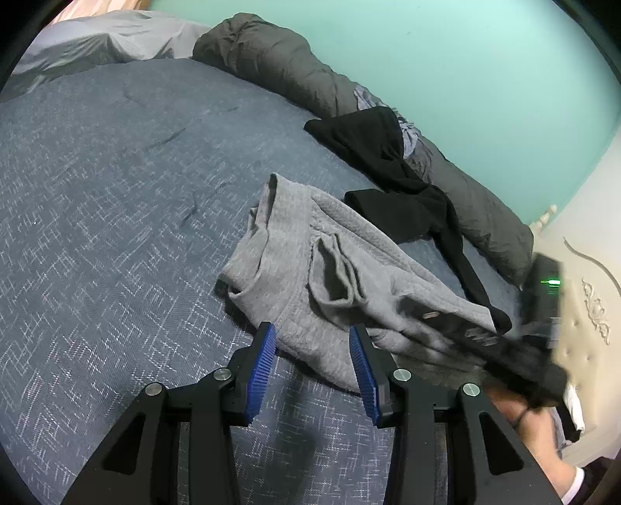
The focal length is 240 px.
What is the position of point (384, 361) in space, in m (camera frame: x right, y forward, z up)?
(0.029, 0.086, -0.038)

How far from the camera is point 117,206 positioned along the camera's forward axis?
15.6cm

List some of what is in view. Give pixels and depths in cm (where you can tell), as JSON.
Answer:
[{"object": "blue patterned bedspread", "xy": [96, 232]}, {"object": "rolled dark grey duvet", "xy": [271, 66], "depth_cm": 55.5}, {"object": "teal wall", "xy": [465, 58]}]

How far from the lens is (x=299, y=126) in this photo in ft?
1.83

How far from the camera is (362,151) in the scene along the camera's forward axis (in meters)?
0.55

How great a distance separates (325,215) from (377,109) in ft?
1.95

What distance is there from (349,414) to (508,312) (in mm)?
926

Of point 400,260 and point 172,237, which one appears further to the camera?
point 400,260

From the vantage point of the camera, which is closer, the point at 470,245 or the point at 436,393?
the point at 436,393

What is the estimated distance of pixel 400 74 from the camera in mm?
733

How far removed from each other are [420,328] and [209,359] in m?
0.18

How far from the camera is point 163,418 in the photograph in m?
0.05

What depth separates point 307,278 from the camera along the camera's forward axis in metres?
0.18

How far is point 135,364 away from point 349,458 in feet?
0.58

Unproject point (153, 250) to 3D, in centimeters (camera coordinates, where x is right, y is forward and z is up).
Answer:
(-12.4, 16.0, 1.1)

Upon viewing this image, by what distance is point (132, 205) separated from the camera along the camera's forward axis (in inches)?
6.58

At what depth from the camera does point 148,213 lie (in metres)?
0.17

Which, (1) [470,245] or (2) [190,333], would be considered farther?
(1) [470,245]
